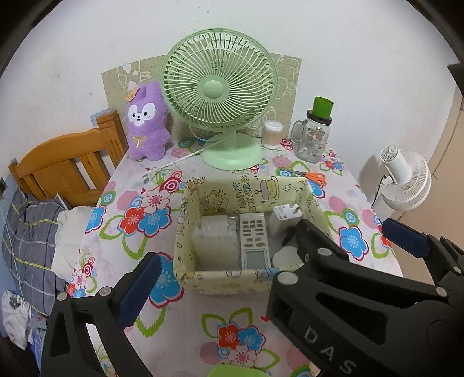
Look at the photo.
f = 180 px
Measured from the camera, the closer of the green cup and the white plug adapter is the white plug adapter.
